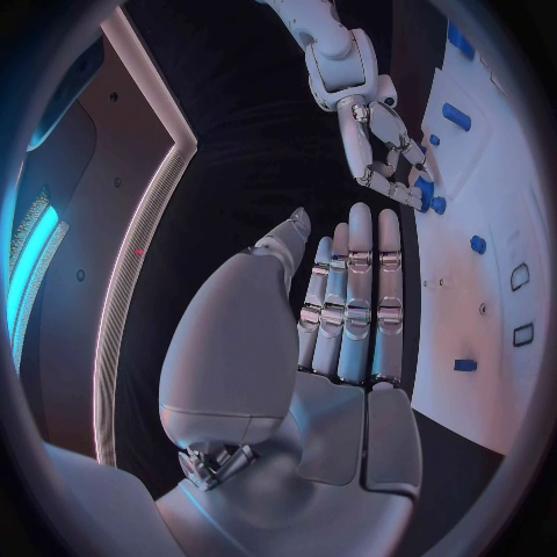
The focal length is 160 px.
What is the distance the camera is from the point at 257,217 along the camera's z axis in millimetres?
870

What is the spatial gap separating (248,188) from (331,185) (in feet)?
1.659

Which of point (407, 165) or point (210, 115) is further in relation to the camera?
point (210, 115)

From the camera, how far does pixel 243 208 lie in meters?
0.912

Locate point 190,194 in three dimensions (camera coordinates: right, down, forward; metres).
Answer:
(-0.737, -0.546, 1.097)

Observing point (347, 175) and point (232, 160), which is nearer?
point (347, 175)

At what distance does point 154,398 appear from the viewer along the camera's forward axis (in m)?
0.753

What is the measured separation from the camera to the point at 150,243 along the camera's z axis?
40.76 inches

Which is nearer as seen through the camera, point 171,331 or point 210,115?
point 171,331

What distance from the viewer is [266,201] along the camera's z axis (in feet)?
2.896

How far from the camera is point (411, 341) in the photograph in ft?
0.735

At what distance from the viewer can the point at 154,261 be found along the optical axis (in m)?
1.019

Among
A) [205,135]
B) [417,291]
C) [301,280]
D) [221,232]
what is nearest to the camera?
[417,291]

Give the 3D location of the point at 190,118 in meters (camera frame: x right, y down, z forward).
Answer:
(-0.839, -1.178, 1.036)

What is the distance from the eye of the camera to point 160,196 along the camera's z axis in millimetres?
1056

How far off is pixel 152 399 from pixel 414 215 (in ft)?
4.915

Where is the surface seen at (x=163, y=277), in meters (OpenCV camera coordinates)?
(-0.856, -0.004, 0.959)

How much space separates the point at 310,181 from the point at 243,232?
0.452m

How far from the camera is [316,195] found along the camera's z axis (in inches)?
32.14

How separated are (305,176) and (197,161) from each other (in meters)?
1.060

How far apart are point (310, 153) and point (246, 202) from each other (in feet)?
1.578

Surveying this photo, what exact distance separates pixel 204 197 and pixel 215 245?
1.267ft

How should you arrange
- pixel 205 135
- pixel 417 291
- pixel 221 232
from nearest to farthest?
1. pixel 417 291
2. pixel 221 232
3. pixel 205 135
